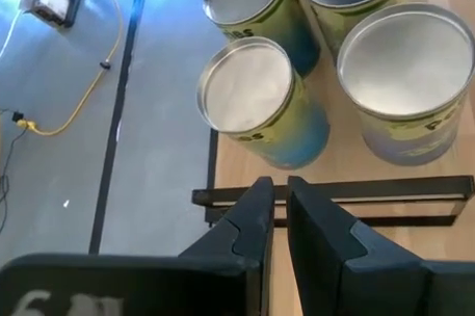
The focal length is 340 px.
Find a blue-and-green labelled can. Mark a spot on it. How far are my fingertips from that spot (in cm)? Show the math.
Where the fingertips would meet: at (278, 191), depth: about 11.0 cm
Blue-and-green labelled can: at (252, 7), depth: about 23.9 cm
Ahead = object depth - fingertip depth = 23.9 - 11.0 = 12.9 cm
Right of the fingertips: about -0.7 cm
Down from the fingertips: about -10.8 cm
Total distance = sqrt(ahead^2 + right^2 + down^2) = sqrt(12.9^2 + (-0.7)^2 + (-10.8)^2) = 16.8 cm
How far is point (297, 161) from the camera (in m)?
0.267
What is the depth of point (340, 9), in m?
0.208
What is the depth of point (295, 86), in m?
0.211
